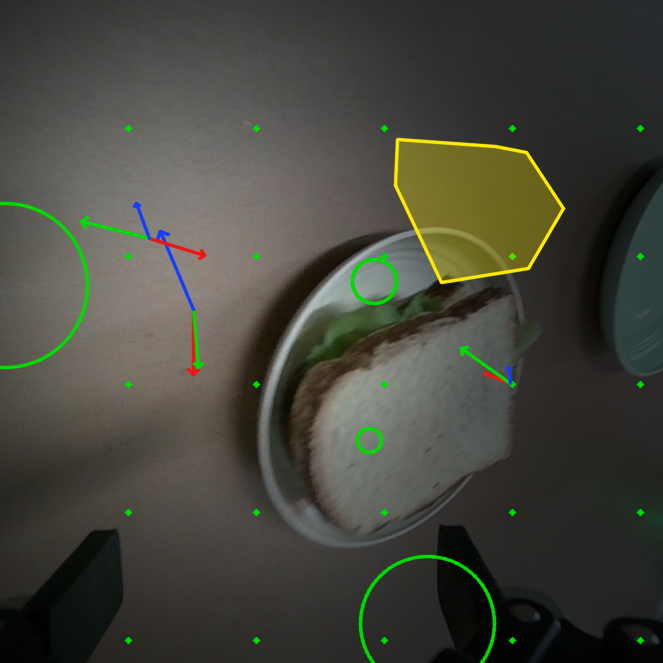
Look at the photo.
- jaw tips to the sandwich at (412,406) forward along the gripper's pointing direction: 4.6 inches.
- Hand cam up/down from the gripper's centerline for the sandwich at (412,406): Up.
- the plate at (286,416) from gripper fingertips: 5.0 inches.
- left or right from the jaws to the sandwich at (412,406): Right.
